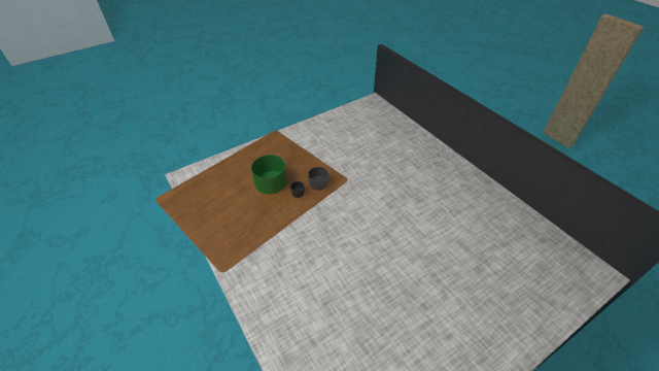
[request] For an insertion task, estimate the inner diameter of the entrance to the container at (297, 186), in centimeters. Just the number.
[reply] 4.0
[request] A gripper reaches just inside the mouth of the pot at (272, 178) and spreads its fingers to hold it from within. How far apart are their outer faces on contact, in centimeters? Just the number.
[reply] 10.3
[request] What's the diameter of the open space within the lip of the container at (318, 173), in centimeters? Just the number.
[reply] 6.2
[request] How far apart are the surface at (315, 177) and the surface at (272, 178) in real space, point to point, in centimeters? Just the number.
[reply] 15.2
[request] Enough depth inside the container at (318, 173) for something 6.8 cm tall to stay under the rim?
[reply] no
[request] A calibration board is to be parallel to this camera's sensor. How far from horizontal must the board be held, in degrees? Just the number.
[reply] 44
